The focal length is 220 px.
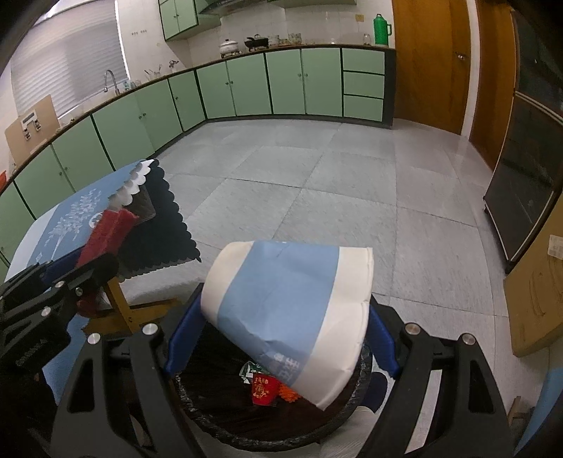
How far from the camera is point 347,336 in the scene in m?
0.072

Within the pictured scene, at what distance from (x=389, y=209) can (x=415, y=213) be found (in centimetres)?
13.6

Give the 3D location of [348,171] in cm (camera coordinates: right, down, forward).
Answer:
(38.0, -34.5, 117.5)

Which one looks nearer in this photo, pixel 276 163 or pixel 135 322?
pixel 135 322

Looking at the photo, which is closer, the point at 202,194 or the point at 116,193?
the point at 116,193

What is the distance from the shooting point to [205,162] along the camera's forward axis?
4.895 ft

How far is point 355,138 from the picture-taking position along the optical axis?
1.507 m

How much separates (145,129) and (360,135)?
77.05 inches

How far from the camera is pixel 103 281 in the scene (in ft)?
0.327

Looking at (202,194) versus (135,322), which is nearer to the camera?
(135,322)

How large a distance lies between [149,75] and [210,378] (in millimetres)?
2945

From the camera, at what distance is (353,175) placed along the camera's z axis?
3.732 feet

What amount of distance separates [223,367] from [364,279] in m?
0.458

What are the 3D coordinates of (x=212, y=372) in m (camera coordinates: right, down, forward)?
(-0.145, 0.292, 0.360)

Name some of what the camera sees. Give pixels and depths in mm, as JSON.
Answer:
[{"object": "bin", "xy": [211, 398], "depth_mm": 289}, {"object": "wooden leg", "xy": [121, 303], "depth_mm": 341}]

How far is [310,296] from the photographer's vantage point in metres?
0.083

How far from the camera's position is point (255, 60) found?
1.606 meters

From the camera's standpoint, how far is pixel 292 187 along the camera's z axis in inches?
43.88
